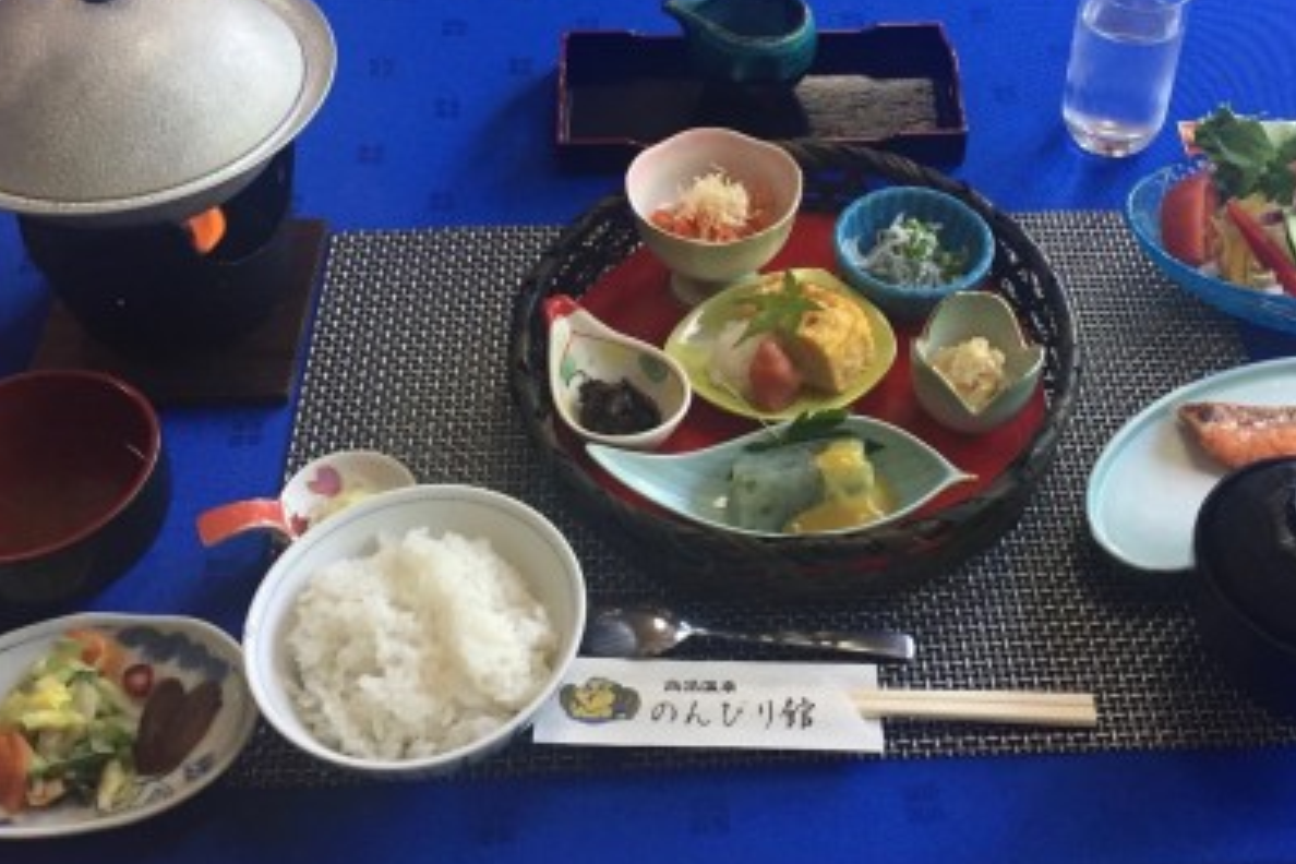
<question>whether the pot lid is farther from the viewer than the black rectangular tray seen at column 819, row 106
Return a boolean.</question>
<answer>false</answer>
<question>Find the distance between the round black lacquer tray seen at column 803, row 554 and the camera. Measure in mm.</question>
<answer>744 mm</answer>
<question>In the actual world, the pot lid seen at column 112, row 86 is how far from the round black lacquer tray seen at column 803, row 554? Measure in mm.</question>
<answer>344 mm</answer>
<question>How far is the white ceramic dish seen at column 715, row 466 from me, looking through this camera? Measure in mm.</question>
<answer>814 mm</answer>
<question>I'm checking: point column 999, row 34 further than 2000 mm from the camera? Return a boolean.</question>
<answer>false</answer>
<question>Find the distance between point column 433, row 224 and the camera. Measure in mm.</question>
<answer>965 mm</answer>
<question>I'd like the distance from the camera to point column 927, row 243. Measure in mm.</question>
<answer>891 mm</answer>
